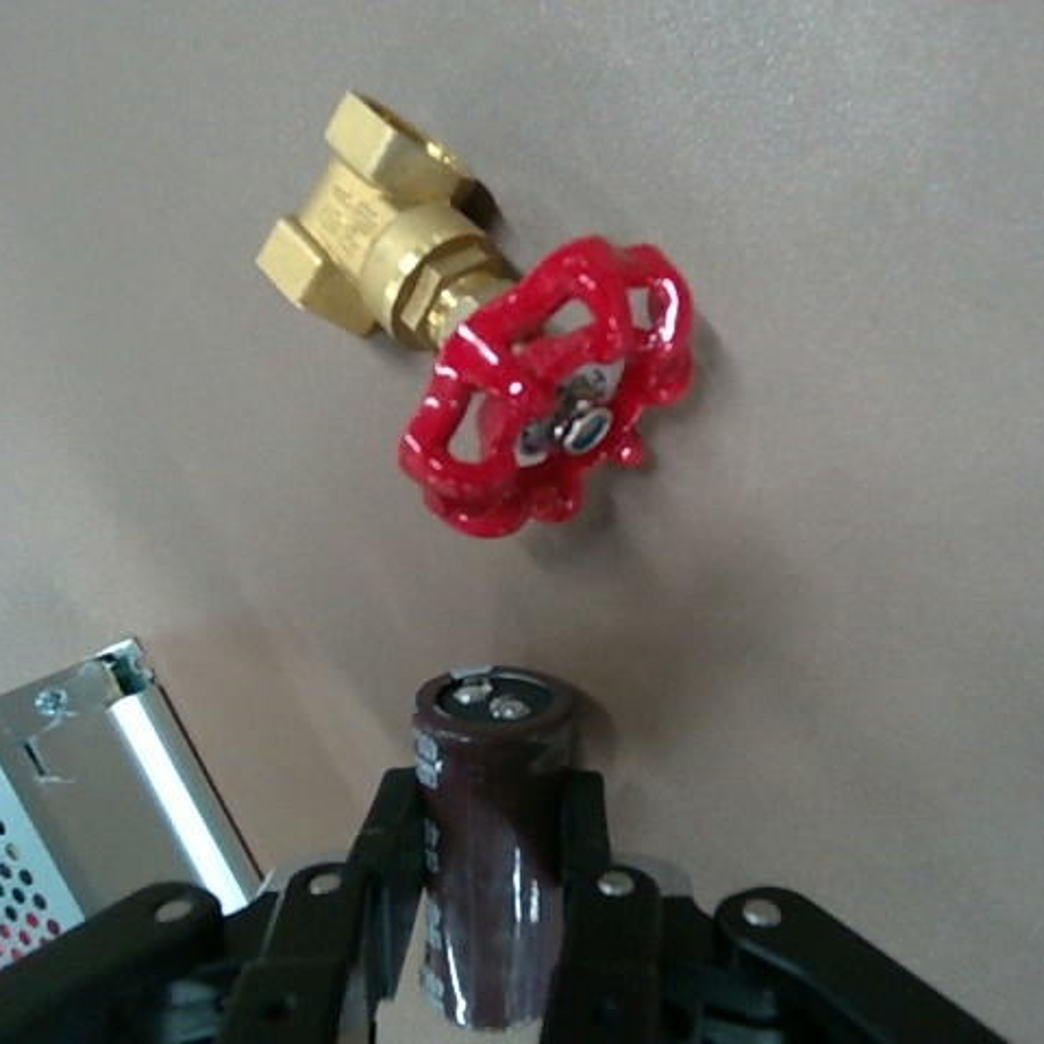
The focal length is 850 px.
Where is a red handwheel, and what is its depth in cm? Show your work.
Pixel: (564, 403)
Opposite edges: (424, 492), (684, 285)
Span in pixels = sqrt((684 - 424)**2 + (492 - 285)**2) = 332 px
Actual span ~ 4.8 cm
Depth = focal length * actual span / span in pixels = 850 * 4.8 / 332 = 12.3 cm
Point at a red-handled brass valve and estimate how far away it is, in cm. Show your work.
Pixel: (379, 251)
Opposite edges: (272, 235), (636, 431)
Span in pixels = sqrt((636 - 272)**2 + (431 - 235)**2) = 413 px
Actual span ~ 7.1 cm
Depth = focal length * actual span / span in pixels = 850 * 7.1 / 413 = 14.6 cm
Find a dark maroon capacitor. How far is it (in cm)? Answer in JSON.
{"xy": [490, 723], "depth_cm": 14.6}
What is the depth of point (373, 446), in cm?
17.3
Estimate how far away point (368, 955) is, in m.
0.113
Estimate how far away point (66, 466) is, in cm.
20.2
